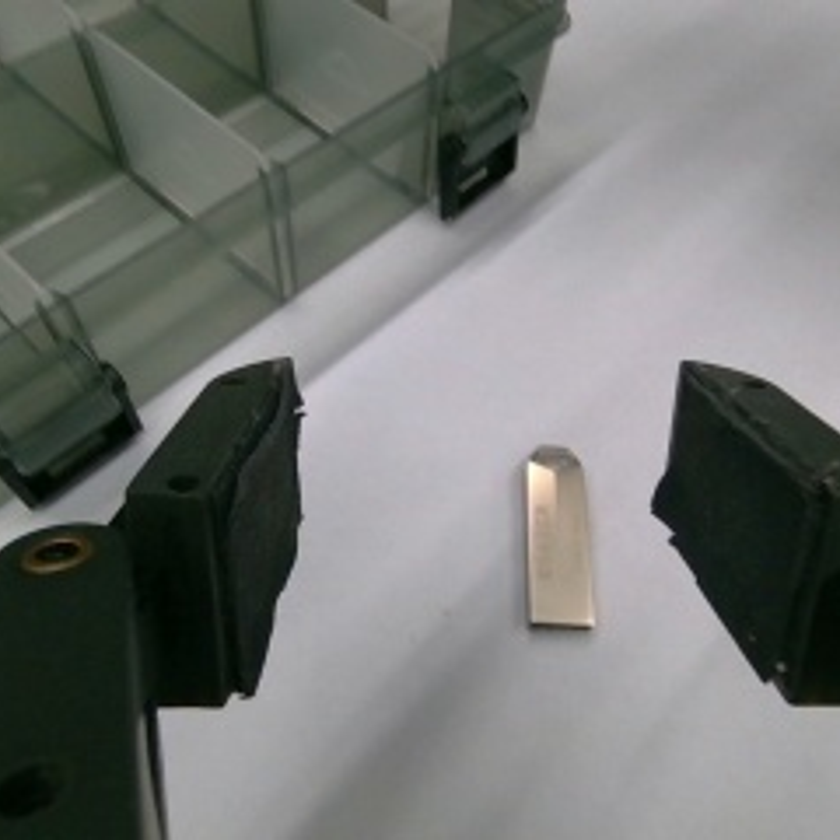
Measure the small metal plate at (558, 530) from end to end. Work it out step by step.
Real span ≈ 3.7 cm
Edges: (557, 449), (562, 624)
Apparent span = √((562 − 557)² + (624 − 449)²) = 175 px
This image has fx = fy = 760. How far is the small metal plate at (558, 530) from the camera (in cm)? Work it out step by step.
Depth = focal length × real span / apparent span = 760 × 3.7 / 175 = 16.1 cm
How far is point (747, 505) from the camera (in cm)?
8.4
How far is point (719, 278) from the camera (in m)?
0.20
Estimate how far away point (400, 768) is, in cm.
13.3
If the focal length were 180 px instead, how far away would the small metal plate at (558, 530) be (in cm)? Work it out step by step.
Depth = focal length × real span / apparent span = 180 × 3.7 / 175 = 3.8 cm
